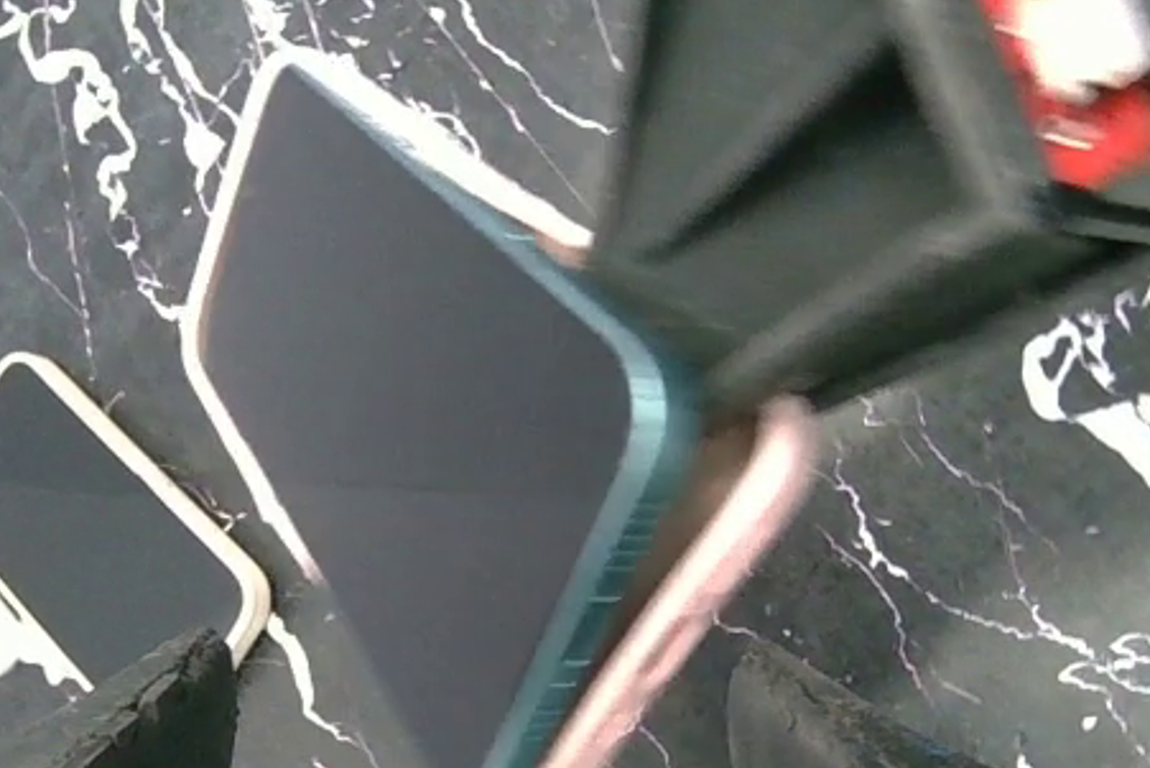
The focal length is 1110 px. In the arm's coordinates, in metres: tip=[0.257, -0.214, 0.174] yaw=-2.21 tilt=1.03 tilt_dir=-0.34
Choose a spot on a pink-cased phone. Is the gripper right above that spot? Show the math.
Pink-cased phone: pixel (654, 646)
Going straight down, the gripper lands at: (483, 659)
Error right in the image ~ 0.021 m
Error up in the image ~ 0.002 m
Image right, in the arm's axes = (cos(yaw), sin(yaw)) = (cos(-2.21), sin(-2.21)) = (-0.597, -0.803)
Image up, in the arm's axes = (-sin(yaw), cos(yaw)) = (0.803, -0.597)
Move = error right * image right + error up * image up = 0.021 * (-0.597, -0.803) + 0.002 * (0.803, -0.597) = (-0.011, -0.018) m
New position = tip + move = (0.257, -0.214) + (-0.011, -0.018) = (0.246, -0.232) m
Length of the move = sqrt((-0.011)**2 + (-0.018)**2) = 0.021 m
Lined up (within 0.02 m)? 0.021 >= 0.02, so no
